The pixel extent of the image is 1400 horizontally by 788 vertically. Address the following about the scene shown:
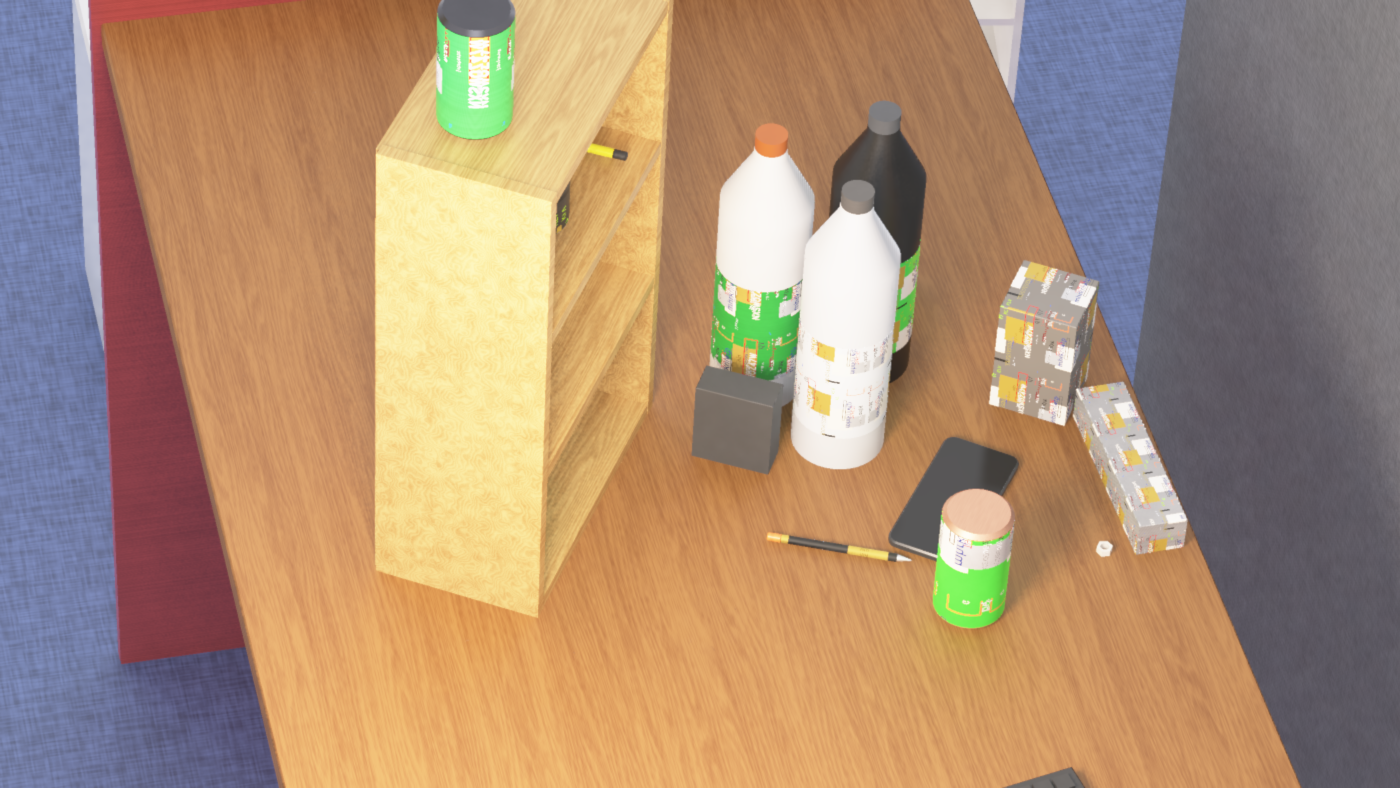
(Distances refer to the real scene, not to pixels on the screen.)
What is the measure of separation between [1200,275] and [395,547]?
1.335 m

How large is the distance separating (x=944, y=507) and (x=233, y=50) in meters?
1.024

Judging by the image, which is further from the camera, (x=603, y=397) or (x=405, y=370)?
(x=603, y=397)

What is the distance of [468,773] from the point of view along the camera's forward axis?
469.7 cm

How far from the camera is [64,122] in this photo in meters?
6.747

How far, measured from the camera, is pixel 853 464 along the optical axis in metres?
4.995

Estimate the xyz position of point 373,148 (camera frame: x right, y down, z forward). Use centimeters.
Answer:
(-32.6, -24.5, 529.7)

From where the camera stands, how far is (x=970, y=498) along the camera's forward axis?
4.801 metres

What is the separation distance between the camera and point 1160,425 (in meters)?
6.083

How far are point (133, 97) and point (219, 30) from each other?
0.442ft

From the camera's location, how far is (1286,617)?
5706 millimetres

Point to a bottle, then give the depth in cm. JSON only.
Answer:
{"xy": [761, 263], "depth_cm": 491.6}

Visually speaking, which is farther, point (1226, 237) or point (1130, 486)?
point (1226, 237)

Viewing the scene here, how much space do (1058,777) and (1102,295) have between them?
1.959 meters

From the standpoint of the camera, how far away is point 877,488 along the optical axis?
497.9cm

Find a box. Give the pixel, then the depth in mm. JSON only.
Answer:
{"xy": [1130, 468], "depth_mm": 4960}

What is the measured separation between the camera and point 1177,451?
603.0 cm

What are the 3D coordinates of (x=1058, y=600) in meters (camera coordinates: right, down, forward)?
(0.330, 0.190, 4.884)
